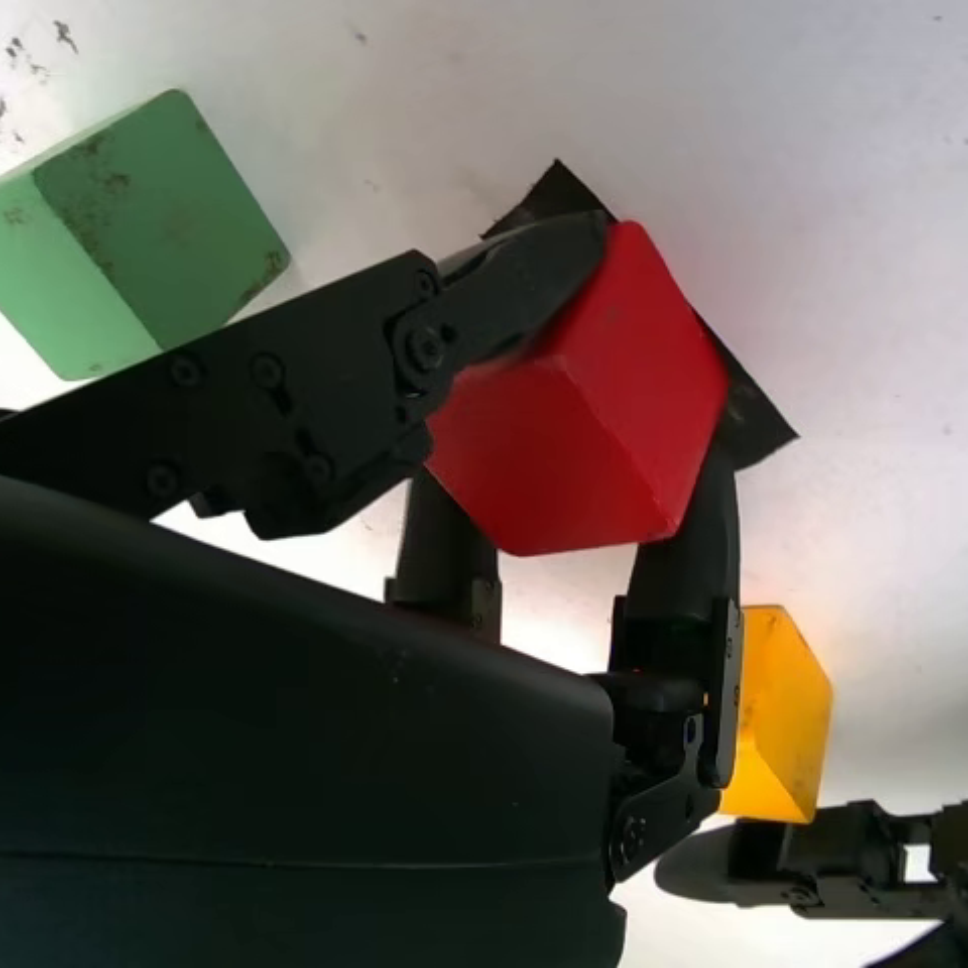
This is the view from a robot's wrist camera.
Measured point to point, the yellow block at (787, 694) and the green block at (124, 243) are 20.1 centimeters apart.
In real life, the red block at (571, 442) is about 6.3 centimeters long.
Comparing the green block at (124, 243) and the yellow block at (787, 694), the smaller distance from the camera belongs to the green block.
